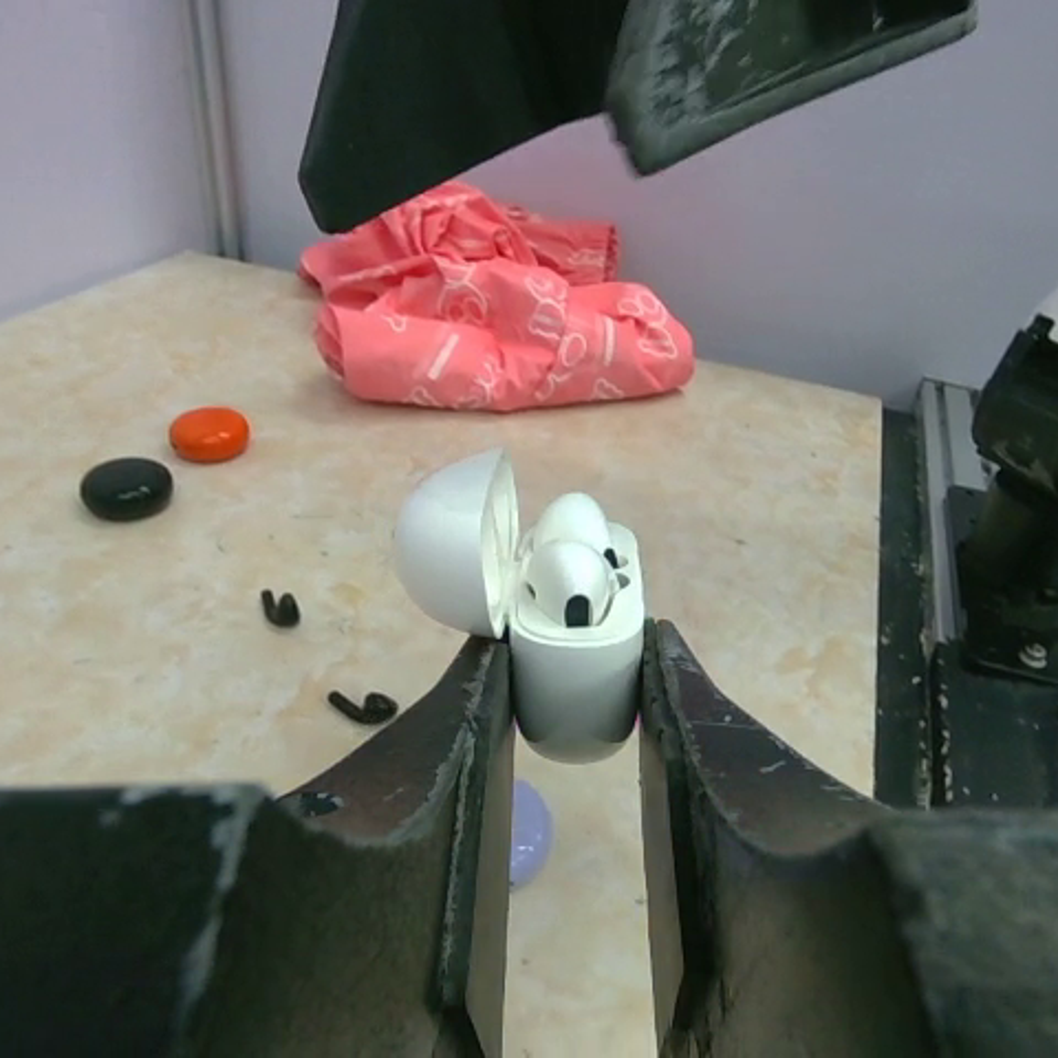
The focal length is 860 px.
What's the white earbud at pixel <571, 583>'s width?
Roughly 13 mm

What's the distance from my viewpoint to the white earbud at pixel <571, 583>?
Roughly 125 mm

Work out whether the lilac disc or the white charging case is the more distant one.
The lilac disc

